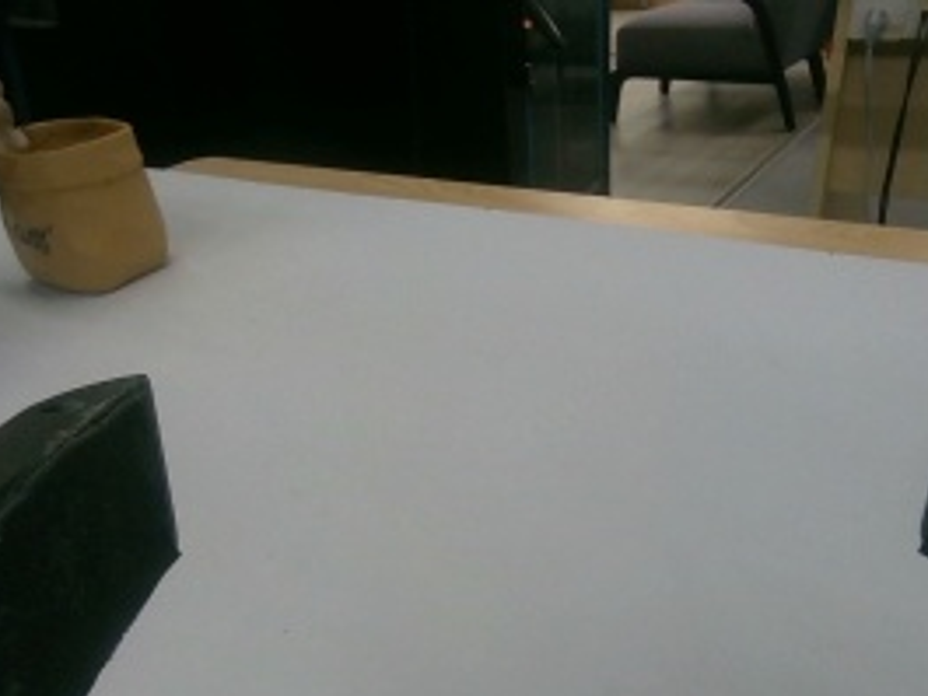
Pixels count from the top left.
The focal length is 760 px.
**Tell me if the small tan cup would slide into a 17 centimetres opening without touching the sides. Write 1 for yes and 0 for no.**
1

